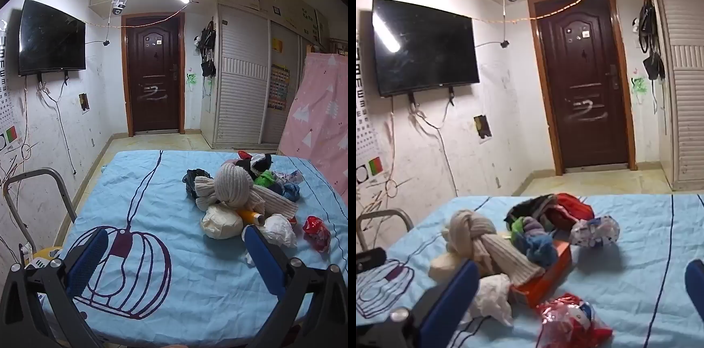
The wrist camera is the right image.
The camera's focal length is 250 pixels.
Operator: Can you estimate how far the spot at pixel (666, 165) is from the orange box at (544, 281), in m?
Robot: About 2.2m.
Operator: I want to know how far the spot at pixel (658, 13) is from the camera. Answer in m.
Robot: Close to 1.4m.
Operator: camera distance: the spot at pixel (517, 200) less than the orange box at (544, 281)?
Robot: no
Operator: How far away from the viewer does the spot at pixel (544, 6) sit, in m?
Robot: Depth: 2.3m.
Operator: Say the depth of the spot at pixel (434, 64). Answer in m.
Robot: Depth: 1.4m.
